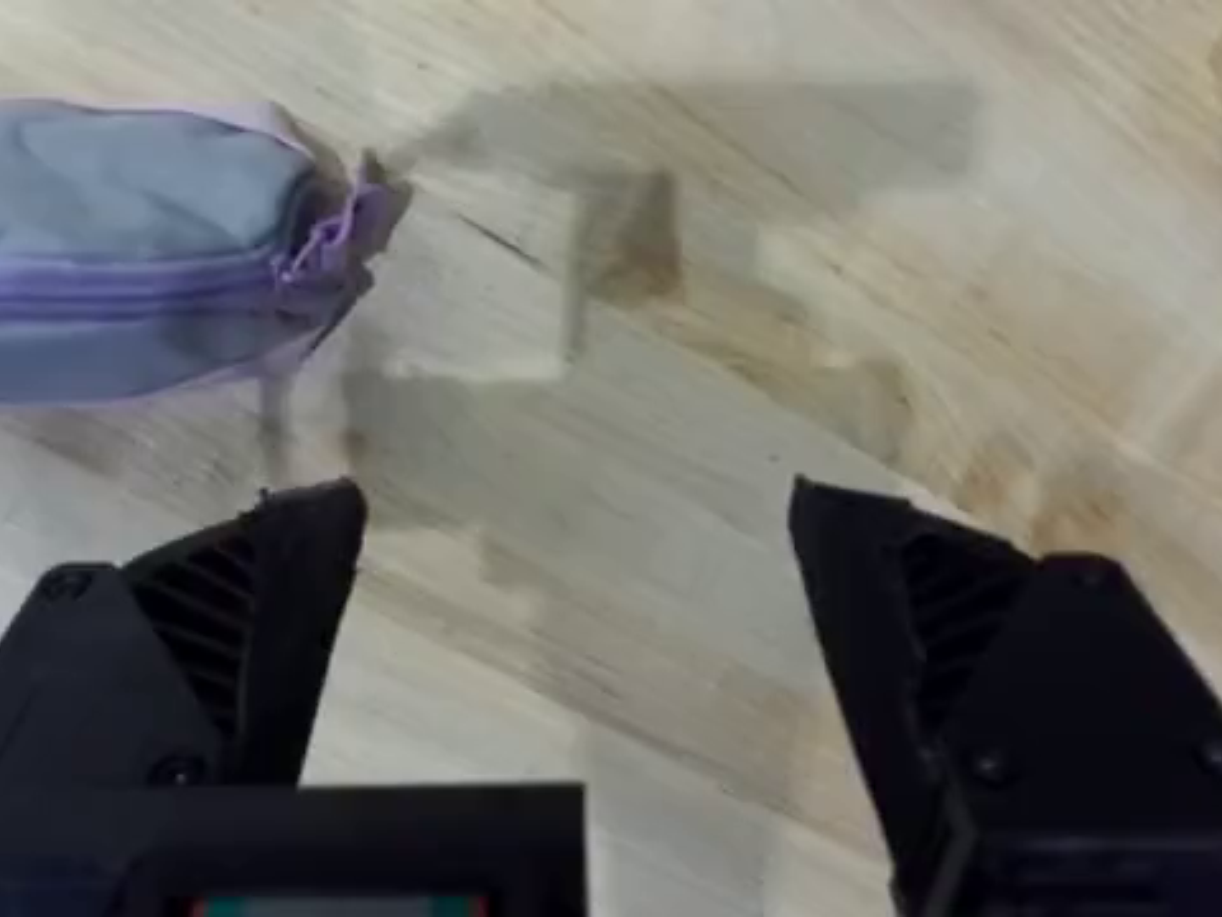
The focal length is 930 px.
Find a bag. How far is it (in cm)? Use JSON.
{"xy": [19, 253], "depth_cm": 21.5}
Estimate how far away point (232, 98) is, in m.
0.286
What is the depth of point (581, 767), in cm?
35.3
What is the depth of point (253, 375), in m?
0.294
